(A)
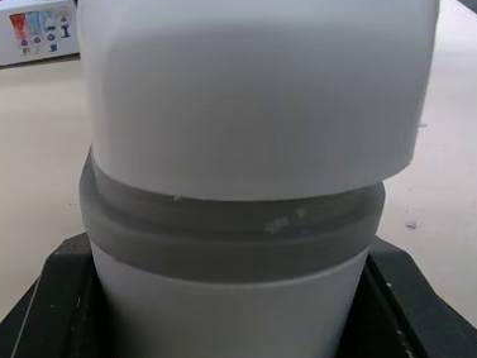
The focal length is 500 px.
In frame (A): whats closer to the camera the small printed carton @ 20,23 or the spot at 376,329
The spot at 376,329
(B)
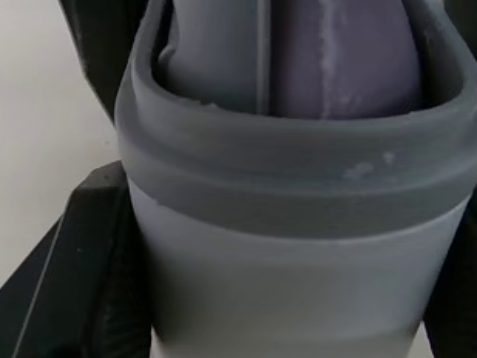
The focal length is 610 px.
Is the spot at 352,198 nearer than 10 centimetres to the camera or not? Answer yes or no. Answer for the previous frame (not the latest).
Yes
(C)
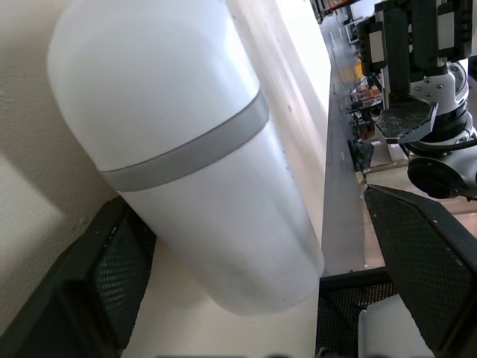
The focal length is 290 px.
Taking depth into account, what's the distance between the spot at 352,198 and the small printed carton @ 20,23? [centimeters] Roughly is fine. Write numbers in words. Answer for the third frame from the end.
Twenty-nine centimetres
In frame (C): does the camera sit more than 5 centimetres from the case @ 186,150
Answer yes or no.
Yes
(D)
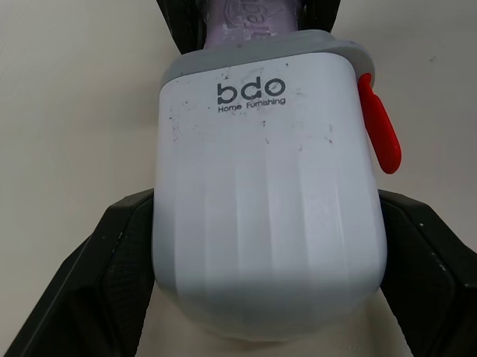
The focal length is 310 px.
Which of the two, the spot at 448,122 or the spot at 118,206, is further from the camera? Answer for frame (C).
The spot at 448,122
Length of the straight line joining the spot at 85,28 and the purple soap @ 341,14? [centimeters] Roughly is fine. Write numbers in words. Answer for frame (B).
Four centimetres
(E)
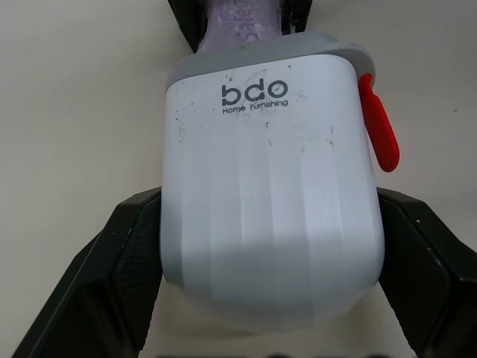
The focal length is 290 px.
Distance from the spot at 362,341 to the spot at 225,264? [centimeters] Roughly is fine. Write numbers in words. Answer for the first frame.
Three centimetres
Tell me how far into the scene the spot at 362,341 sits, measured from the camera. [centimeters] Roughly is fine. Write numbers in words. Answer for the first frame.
Eight centimetres
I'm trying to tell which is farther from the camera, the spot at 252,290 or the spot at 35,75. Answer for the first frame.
The spot at 35,75
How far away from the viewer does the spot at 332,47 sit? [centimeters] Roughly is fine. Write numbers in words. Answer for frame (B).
Six centimetres
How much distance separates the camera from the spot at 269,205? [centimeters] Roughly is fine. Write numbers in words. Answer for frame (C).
Eight centimetres
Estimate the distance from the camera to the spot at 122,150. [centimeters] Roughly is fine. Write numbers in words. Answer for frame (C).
Six centimetres
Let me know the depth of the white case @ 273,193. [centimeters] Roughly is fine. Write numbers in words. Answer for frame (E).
Seven centimetres
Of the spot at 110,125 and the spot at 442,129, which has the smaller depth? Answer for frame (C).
The spot at 110,125
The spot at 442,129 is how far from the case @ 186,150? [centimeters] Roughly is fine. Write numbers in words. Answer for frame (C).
Thirty-four centimetres
